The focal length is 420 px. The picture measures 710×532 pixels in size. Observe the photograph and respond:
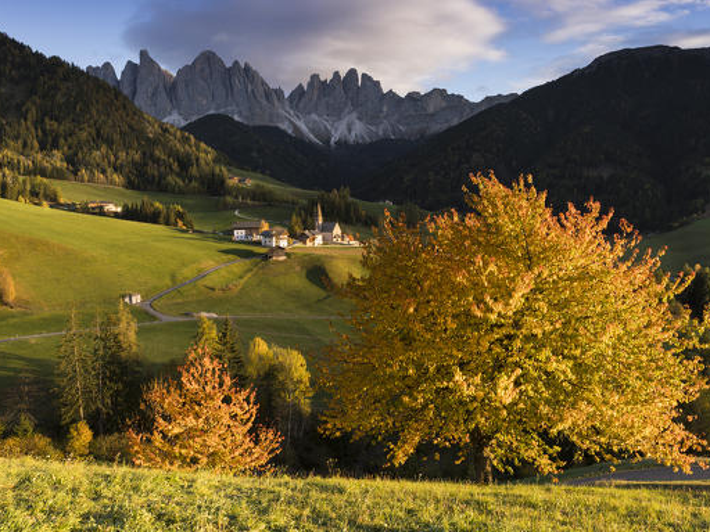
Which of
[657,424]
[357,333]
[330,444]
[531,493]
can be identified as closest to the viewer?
[531,493]

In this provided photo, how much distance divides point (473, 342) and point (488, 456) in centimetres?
725

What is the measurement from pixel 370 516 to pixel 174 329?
7290 centimetres

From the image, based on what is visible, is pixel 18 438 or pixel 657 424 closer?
pixel 657 424

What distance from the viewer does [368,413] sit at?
19281 mm

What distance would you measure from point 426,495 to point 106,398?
174 feet

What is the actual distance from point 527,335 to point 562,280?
2.86 m

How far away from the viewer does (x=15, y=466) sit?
1302cm

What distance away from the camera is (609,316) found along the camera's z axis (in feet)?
56.8

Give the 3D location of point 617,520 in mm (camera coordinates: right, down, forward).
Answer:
(6893, 6671, 10778)

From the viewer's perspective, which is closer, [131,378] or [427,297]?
[427,297]

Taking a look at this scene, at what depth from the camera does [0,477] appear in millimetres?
10568

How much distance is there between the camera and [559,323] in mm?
15655

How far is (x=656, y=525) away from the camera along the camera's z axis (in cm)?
1052

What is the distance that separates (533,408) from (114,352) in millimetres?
55016

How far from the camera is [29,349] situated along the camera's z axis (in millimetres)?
62360

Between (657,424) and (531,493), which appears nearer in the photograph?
(531,493)

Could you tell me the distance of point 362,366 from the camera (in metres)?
20.0

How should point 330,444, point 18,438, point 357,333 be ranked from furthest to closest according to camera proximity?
point 330,444 → point 18,438 → point 357,333

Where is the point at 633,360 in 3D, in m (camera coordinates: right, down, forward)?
(11.40, 3.90, 16.84)

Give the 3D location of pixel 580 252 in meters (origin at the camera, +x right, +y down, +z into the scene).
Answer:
(9.68, -0.55, 17.71)

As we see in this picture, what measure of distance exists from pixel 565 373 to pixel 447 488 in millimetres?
6536

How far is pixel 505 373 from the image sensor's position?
16.0 meters
